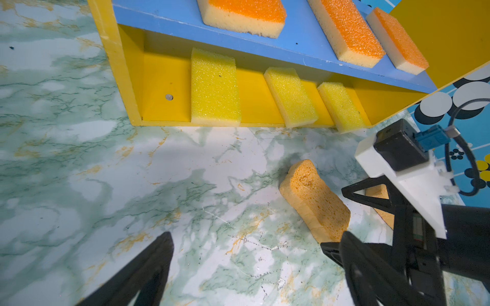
Question: Along the gripper's forward direction, how far do the fingertips have left to the yellow sponge seen at (215, 101)? [millimetres]
Answer: 182 millimeters

Question: Determine the displacement, expressed in the gripper frame, that brings the fingertips to the orange rectangular foam sponge seen at (358, 49). [millimetres]
Answer: 121 millimeters right, then 90 millimeters up, then 159 millimeters forward

Question: Before grasping the yellow sponge seen at (215, 101), what lateral and vertical alignment move is needed? [millimetres]
Answer: 54 millimeters left, then 28 millimeters up

